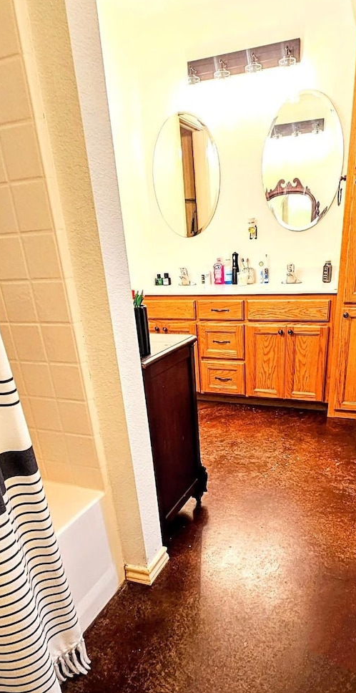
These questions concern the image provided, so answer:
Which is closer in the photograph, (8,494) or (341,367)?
(8,494)

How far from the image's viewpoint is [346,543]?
4.81ft

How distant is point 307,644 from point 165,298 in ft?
7.05

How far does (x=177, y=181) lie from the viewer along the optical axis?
3.07m

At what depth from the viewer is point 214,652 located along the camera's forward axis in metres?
1.10

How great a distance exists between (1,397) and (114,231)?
539 millimetres

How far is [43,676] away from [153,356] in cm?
90

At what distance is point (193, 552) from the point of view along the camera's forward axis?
4.92 ft

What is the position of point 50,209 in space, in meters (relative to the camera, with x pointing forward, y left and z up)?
(1.03, 0.32, 0.34)

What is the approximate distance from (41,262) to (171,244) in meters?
2.22

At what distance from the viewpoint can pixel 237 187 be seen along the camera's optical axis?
2.91 metres

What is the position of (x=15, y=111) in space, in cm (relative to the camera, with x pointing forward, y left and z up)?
(100, 39, 56)

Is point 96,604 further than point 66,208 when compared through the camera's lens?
Yes

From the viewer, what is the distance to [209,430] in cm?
250

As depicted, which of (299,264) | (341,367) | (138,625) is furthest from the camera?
(299,264)

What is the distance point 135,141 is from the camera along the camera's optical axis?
308 centimetres

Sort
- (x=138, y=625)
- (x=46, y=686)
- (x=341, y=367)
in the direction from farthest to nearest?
(x=341, y=367), (x=138, y=625), (x=46, y=686)

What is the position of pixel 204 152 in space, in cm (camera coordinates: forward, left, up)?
(295, -20, 141)

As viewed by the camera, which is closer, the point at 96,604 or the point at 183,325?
the point at 96,604

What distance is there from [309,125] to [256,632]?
112 inches

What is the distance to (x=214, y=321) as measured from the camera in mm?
2694

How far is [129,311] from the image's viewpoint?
1189 millimetres

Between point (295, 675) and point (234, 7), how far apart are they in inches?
137
